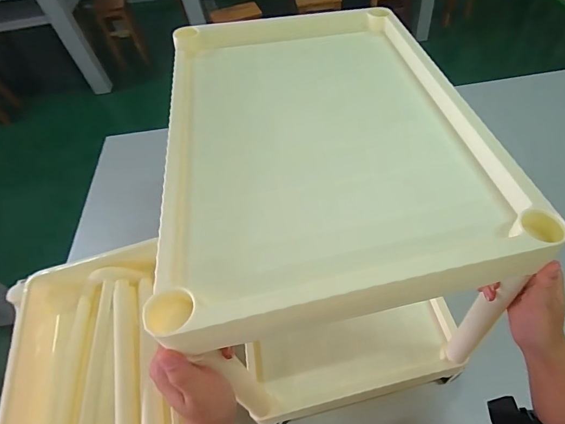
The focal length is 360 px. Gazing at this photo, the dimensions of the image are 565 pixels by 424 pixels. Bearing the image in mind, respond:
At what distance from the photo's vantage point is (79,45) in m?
2.345

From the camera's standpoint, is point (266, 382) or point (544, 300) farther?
point (266, 382)

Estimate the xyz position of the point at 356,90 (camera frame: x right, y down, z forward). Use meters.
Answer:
(0.104, -0.169, 0.486)

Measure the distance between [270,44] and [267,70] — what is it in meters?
0.069

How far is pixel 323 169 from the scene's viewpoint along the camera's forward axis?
1.374 ft

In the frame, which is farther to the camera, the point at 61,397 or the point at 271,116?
the point at 61,397

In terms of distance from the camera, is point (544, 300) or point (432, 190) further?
point (432, 190)

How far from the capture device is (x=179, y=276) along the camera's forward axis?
0.315 metres

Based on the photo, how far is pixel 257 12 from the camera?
227.3 cm

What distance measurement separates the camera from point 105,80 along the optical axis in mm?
2550

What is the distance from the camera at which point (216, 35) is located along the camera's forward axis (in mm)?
558

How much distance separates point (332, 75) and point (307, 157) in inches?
6.43

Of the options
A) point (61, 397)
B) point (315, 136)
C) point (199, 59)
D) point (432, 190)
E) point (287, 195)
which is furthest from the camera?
point (61, 397)

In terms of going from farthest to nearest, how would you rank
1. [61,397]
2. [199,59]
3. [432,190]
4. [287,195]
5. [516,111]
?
[516,111] > [61,397] > [199,59] > [287,195] > [432,190]

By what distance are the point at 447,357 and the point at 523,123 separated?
2.750 feet

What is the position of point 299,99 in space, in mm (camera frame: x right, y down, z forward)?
(26, -157, 498)

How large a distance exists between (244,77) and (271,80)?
0.038 m

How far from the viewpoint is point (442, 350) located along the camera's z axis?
0.531 metres

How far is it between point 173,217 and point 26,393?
1.650ft

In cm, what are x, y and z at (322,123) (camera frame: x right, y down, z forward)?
(5.5, -11.8, 47.0)

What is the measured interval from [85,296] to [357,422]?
564 millimetres

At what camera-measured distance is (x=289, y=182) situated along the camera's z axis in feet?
1.360

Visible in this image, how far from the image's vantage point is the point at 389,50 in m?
0.510
